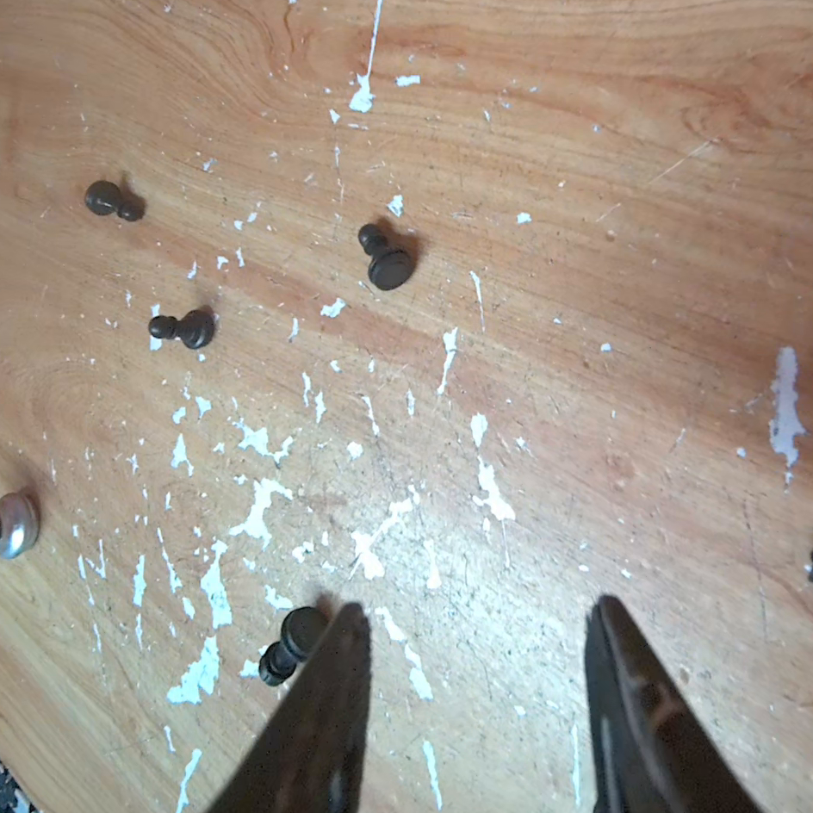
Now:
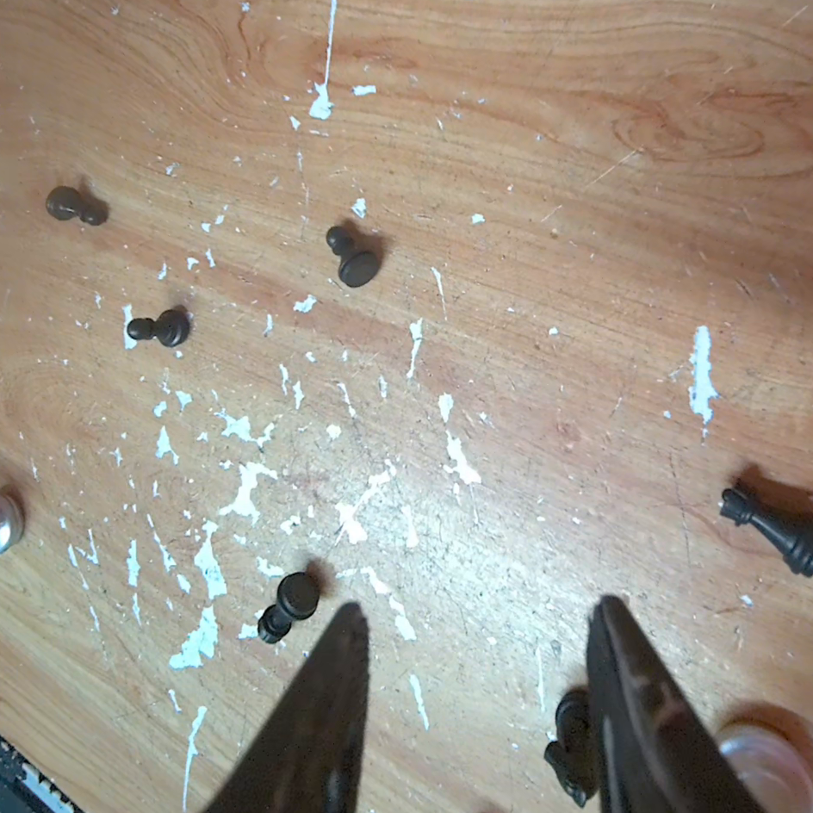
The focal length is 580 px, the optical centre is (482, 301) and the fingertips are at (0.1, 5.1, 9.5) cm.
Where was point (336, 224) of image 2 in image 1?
[369, 222]
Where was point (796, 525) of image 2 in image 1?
out of view
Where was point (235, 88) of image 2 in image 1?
[277, 81]
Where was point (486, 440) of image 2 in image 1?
[522, 470]
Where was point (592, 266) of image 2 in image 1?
[654, 273]
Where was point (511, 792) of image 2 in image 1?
out of view
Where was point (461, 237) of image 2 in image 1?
[504, 238]
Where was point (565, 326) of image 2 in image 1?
[620, 342]
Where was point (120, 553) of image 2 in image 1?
[127, 568]
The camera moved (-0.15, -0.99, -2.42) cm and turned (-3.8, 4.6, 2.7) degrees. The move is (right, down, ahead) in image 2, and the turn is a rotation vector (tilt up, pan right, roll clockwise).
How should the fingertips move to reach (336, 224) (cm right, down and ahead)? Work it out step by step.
Match in image 1: (369, 222)
Lens distortion: small
With the camera's turn undone = (369, 222) rotated by (3.8, -4.6, -2.7) degrees = (314, 187)
Shift in y = 187 - 224 = -37 px
Pixels from centre = 187 - 301 = -114 px
Depth = (focal length * move down - pixels from centre * move ahead) / shift = (580 * (-0.99) - (-114) * (-2.42)) / (-37) = (-574.2 - 275.88) / (-37) = -850.08 / (-37) = 23.0 cm
Right of the camera ~ -5.8 cm
Down from the camera ~ -2.9 cm
Offset = (right, down, depth) - fingertips = (-5.8, -2.9, 23.0) - (0.1, 5.1, 9.5) = (-5.9, -8.0, 13.5) cm
Between the fingers? no
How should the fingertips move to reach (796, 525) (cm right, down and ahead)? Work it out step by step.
Match in image 1: out of view, so can't triangulate
Depth ~ 16.7 cm
Right of the camera ~ 9.1 cm
Down from the camera ~ 6.0 cm
Offset = (right, down, depth) - fingertips = (9.1, 6.0, 16.7) - (0.1, 5.1, 9.5) = (9.0, 0.9, 7.2) cm
Between the fingers? no
